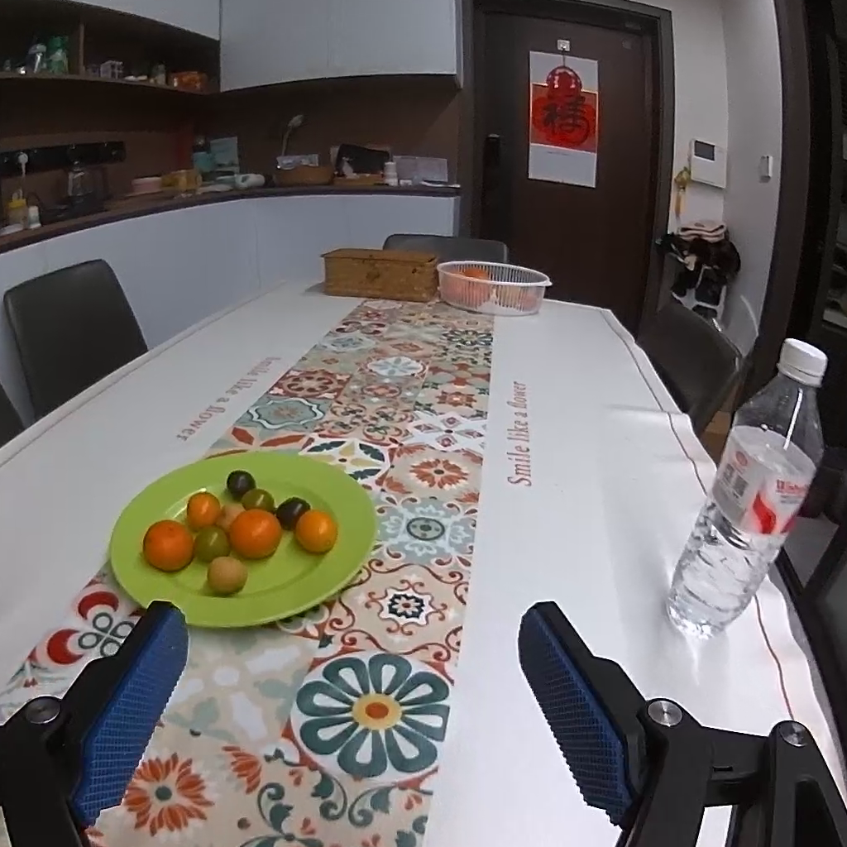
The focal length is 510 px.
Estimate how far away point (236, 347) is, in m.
0.83
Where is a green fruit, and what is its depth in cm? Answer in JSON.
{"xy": [210, 543], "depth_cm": 37.2}
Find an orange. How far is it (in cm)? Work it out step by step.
Position in the image: (169, 546)
Opposite edges: (167, 519), (167, 571)
Size in the image = 571 - 519 = 52 px
Physical size ~ 3.9 cm
Depth = focal length * physical size / size in the image = 510 * 3.9 / 52 = 38.2 cm
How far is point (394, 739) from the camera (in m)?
0.26
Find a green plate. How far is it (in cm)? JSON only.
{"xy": [293, 580], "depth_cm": 36.3}
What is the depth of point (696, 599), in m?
0.29
